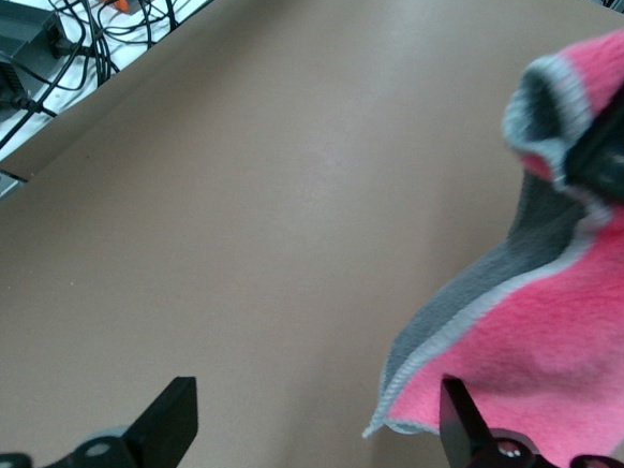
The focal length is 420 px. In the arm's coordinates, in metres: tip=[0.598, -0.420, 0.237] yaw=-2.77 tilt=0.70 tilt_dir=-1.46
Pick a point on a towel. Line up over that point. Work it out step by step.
Towel: pixel (561, 328)
Where the gripper would land: (280, 452)
Offset right in the picture ~ 0.062 m
Offset up in the picture ~ 0.003 m
Picture right, in the arm's axes = (cos(yaw), sin(yaw)) = (cos(-2.77), sin(-2.77)) = (-0.932, -0.363)
Picture up, in the arm's axes = (-sin(yaw), cos(yaw)) = (0.363, -0.932)
Move = offset right * picture right + offset up * picture up = 0.062 * (-0.932, -0.363) + 0.003 * (0.363, -0.932) = (-0.057, -0.025) m
New position = tip + move = (0.598, -0.420) + (-0.057, -0.025) = (0.541, -0.445) m
Length of the move = sqrt((-0.057)**2 + (-0.025)**2) = 0.062 m
Lined up before the move (within 0.02 m)? 0.062 >= 0.02, so no
